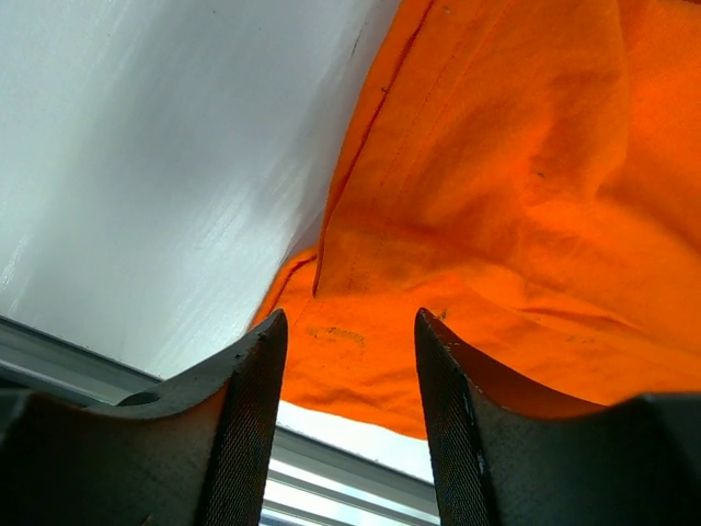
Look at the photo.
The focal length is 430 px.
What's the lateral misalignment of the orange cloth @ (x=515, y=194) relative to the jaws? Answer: 6.7 cm right.
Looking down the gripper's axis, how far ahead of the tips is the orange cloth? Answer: Approximately 4.5 cm.
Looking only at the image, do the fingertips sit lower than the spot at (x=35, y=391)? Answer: No.
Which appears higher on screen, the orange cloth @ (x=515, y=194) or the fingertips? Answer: The orange cloth @ (x=515, y=194).
